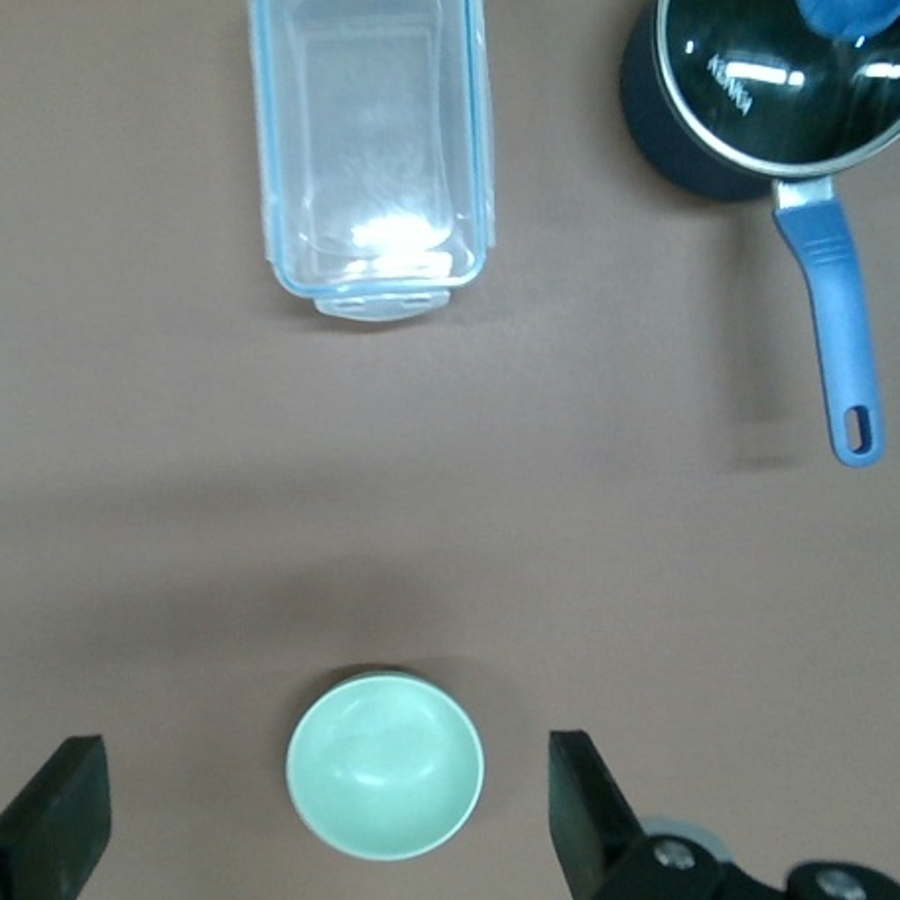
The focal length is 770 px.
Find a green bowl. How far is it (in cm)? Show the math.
Position in the image: (385, 757)
Edges: (317, 700), (452, 835)
Apparent span = √((452 − 317)² + (835 − 700)²) = 191 px
Physical span ≈ 13.4 cm
Distance = focal length × physical span ÷ apparent span = 770 × 13.4 ÷ 191 = 54.0 cm
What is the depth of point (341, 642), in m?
0.567
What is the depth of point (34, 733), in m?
0.577
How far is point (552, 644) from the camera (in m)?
0.565
